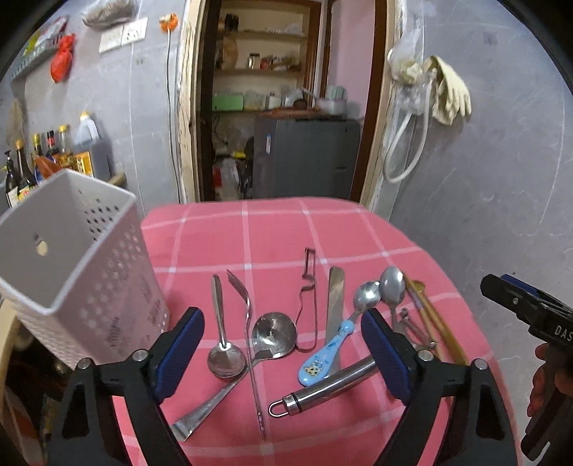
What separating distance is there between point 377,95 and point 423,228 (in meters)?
0.551

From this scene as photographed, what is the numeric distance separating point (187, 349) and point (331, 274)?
22.4cm

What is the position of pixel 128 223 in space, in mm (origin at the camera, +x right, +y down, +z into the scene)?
(-110, -19, 129)

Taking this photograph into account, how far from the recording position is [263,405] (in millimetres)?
148

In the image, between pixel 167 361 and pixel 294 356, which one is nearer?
pixel 167 361

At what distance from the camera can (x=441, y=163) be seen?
0.581 m

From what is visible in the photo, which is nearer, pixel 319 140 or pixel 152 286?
pixel 152 286

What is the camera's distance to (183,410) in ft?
0.441

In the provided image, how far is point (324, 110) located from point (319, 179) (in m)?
0.423

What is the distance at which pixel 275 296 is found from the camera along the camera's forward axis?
0.250m

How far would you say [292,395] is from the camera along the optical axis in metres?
0.147

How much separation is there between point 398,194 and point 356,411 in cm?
91.2

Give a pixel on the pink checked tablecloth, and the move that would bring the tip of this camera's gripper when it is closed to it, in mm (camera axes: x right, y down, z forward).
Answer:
[279, 229], offset (-5, -65, 203)

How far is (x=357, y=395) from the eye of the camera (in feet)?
0.501

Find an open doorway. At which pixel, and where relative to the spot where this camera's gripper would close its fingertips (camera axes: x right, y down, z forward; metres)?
(283, 108), offset (0.002, -0.898, 1.013)

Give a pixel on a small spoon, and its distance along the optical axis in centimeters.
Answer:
[224, 355], 17.9 centimeters

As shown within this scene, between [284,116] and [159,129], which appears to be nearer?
[159,129]

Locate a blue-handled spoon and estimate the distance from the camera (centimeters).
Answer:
[333, 348], 19.1 centimeters

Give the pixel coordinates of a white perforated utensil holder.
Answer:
(75, 269)

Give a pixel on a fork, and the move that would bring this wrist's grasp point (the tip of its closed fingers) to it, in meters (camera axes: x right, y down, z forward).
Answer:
(247, 323), offset (-0.037, 0.041, 0.088)

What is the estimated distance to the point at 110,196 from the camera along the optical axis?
131mm

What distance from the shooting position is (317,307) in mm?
241

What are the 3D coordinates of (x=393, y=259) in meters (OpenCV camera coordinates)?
(0.166, 0.014, 0.305)
